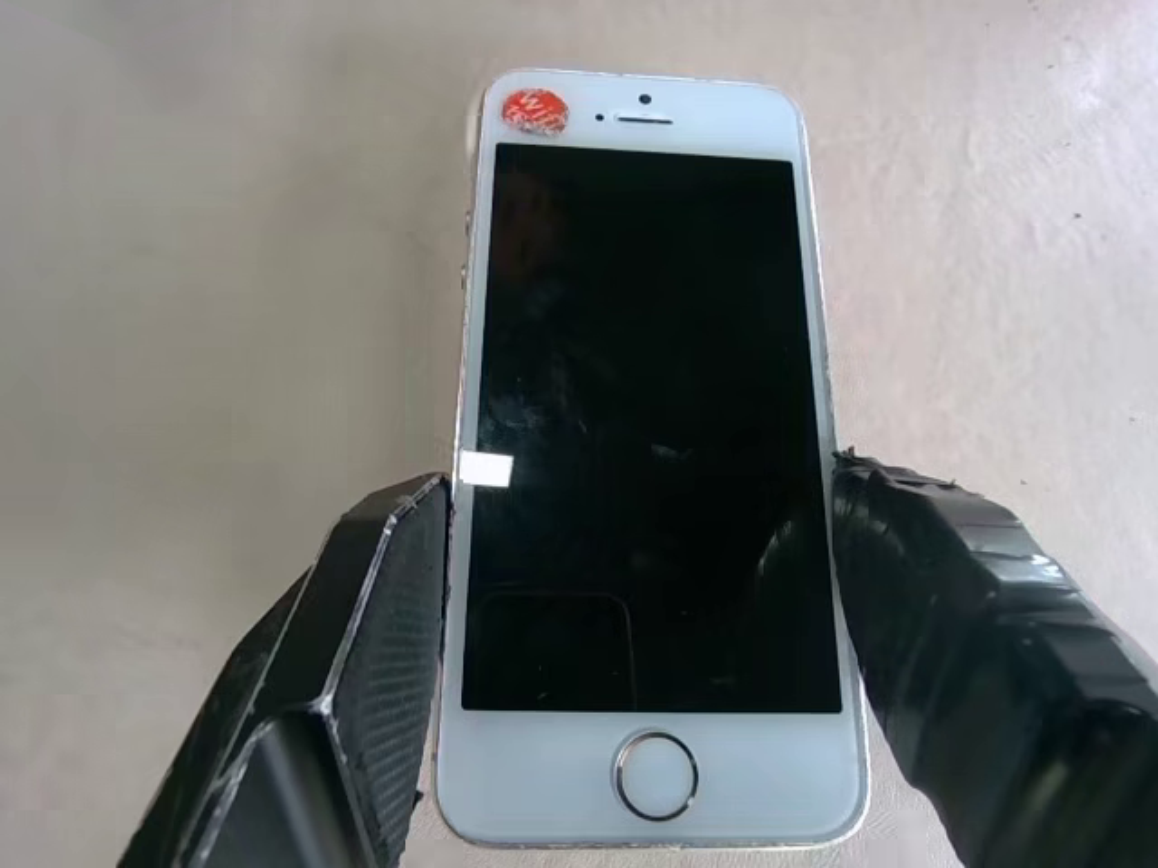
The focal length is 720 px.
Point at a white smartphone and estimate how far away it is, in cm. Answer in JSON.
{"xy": [654, 686], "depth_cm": 9.3}
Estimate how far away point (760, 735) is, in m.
0.092
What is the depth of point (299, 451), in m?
0.116
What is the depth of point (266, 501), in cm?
11.2
